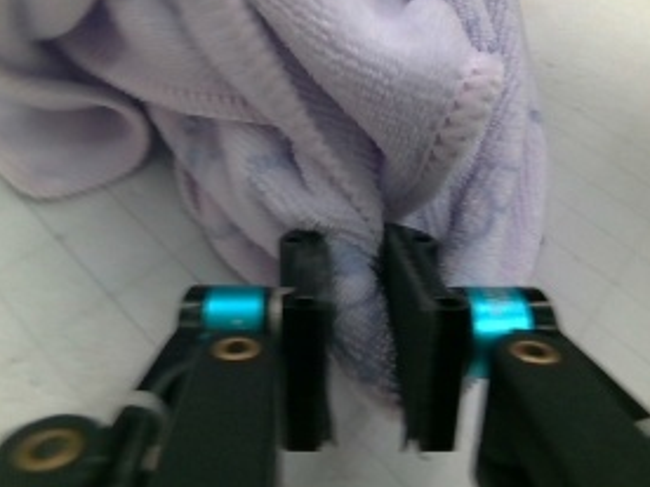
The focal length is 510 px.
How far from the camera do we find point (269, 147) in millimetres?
100

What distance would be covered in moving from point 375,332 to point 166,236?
0.243 ft

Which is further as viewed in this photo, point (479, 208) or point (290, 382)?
point (479, 208)

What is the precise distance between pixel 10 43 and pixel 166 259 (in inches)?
2.42

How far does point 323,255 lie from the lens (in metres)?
0.091

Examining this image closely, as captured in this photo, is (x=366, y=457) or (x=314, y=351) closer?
(x=314, y=351)

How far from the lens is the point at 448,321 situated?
0.076 m

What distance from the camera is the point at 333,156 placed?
0.095m

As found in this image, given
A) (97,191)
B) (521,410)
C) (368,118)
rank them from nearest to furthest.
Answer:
1. (521,410)
2. (368,118)
3. (97,191)

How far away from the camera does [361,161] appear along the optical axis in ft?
0.316

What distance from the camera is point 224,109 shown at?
0.101 m

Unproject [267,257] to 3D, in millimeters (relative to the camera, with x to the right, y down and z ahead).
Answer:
(-13, 3, 118)

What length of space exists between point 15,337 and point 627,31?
12.79 inches

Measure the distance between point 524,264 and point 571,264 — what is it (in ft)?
0.192

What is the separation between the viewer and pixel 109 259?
0.437 ft

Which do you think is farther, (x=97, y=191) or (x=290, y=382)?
(x=97, y=191)

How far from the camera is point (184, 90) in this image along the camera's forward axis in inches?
4.07

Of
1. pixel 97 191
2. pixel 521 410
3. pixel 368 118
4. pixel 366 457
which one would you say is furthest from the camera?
pixel 97 191

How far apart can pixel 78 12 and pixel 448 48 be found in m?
0.072

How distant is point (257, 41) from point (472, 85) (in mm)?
37

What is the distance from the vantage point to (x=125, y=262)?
13.4 cm

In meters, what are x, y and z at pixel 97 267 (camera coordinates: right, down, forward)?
(-0.059, 0.006, 0.131)

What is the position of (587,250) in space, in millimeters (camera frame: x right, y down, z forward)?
(87, 2, 173)
